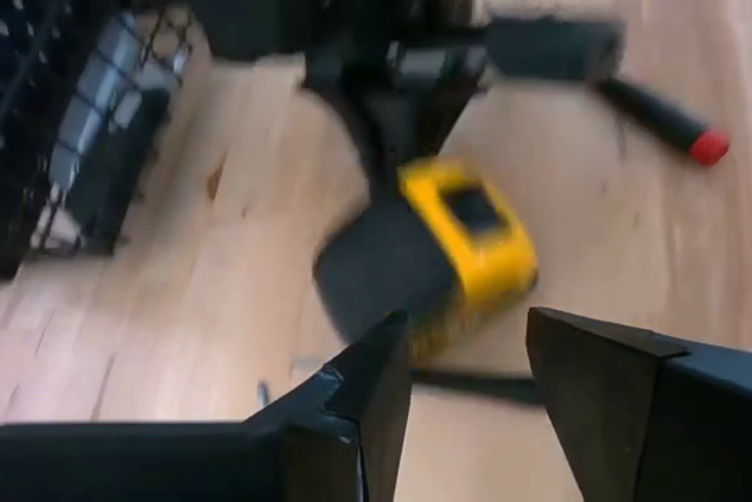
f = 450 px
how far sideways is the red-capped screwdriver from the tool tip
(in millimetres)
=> 96 right
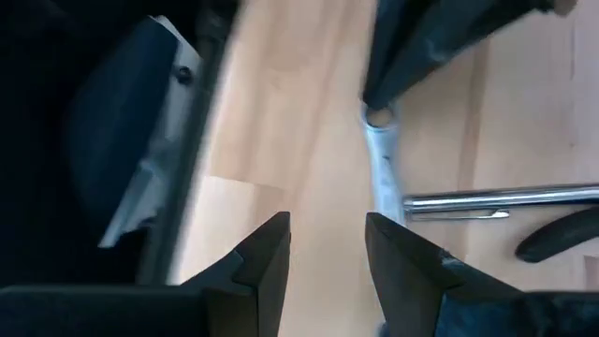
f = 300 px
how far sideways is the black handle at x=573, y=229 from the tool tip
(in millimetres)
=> 98 right
